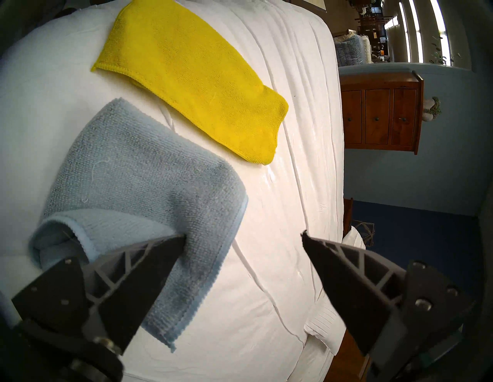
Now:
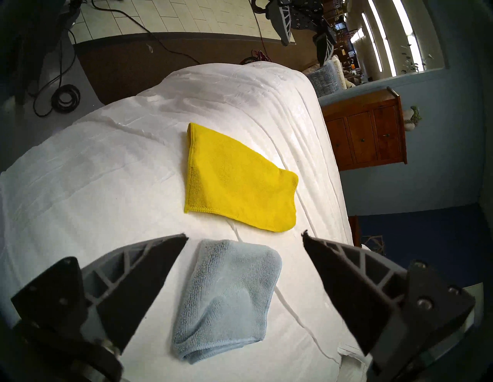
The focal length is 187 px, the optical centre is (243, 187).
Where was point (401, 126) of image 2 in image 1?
[419, 114]
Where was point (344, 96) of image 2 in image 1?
[367, 70]
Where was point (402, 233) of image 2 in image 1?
[394, 226]
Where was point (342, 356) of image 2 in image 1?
[308, 335]
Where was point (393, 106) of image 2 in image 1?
[415, 89]
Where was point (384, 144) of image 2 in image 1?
[397, 128]
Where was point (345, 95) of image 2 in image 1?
[368, 69]
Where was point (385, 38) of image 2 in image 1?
[418, 31]
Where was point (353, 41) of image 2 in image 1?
[386, 27]
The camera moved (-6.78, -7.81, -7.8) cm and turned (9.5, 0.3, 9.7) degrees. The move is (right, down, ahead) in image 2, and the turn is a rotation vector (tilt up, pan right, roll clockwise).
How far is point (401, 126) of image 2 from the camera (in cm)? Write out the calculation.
Match in image 1: (419, 114)
Lens distortion: too large to triangulate
Depth ~ 136.8 cm
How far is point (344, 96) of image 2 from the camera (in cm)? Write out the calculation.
Match in image 1: (367, 70)
Lens distortion: too large to triangulate
Depth ~ 184.6 cm
